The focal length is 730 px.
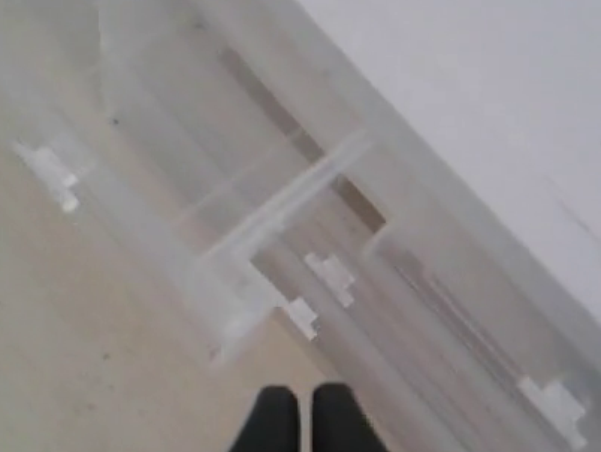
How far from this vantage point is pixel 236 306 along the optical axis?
20.3 centimetres

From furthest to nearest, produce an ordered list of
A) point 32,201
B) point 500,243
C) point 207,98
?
point 32,201, point 207,98, point 500,243

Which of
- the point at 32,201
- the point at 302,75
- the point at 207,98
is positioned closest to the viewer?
the point at 302,75

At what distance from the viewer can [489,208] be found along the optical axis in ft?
0.683

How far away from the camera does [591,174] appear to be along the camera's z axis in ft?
0.718

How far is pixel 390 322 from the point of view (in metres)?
0.335

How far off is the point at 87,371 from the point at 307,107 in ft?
0.665

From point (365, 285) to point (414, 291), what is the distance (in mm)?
41

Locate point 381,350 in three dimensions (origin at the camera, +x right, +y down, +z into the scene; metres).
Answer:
(0.039, 0.060, 0.354)

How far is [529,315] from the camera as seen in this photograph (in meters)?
0.256

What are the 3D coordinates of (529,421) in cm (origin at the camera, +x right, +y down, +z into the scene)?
(8.7, 7.4, 27.9)

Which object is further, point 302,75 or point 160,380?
point 160,380

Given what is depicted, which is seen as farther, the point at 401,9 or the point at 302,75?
the point at 302,75

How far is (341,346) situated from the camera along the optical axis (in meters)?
0.395

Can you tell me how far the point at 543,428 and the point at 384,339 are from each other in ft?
0.293

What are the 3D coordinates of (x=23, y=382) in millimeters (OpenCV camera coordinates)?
(-146, 82, 390)

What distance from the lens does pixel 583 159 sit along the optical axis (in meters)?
0.221

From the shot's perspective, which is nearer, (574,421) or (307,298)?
(574,421)

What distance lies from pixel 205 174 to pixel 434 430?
0.171 m

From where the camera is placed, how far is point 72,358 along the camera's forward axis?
39.9cm

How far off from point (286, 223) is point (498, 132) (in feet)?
0.225

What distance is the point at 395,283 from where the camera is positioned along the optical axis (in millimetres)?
288

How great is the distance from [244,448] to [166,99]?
0.303 m
